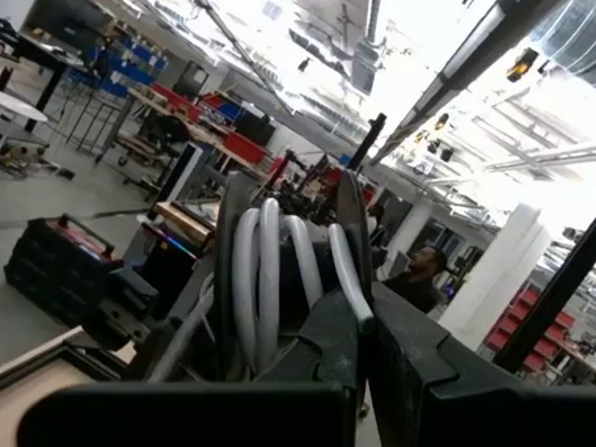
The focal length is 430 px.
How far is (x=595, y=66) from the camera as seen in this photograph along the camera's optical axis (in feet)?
7.23

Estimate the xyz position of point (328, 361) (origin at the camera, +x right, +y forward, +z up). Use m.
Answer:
(0.005, 0.065, -0.021)

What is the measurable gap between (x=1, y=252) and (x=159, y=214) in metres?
0.99

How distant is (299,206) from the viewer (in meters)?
3.18

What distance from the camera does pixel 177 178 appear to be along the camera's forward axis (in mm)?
3861

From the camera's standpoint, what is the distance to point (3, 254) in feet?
8.44

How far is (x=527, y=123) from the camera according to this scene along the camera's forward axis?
4.07 m

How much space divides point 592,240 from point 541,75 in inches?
117.27

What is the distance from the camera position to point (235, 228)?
0.12 m

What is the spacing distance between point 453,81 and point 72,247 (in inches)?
98.06

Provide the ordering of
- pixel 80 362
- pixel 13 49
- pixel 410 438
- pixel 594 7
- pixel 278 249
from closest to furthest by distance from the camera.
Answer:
1. pixel 410 438
2. pixel 278 249
3. pixel 80 362
4. pixel 594 7
5. pixel 13 49

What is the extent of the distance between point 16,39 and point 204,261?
2660 mm

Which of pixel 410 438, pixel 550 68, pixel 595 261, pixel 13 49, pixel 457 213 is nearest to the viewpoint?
pixel 410 438

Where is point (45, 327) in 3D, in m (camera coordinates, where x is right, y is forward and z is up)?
(-1.275, 2.199, -0.524)

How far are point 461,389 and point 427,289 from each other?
110.32 inches

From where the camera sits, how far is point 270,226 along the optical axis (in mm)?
119

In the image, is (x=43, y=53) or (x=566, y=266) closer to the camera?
(x=566, y=266)

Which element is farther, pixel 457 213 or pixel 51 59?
pixel 457 213

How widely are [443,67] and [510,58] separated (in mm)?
827

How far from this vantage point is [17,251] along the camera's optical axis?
2.33 meters

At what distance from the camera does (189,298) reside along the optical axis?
2518 mm

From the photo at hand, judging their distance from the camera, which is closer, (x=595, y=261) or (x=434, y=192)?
(x=595, y=261)

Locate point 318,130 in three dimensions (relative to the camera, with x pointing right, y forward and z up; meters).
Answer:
(0.273, 5.385, 1.176)
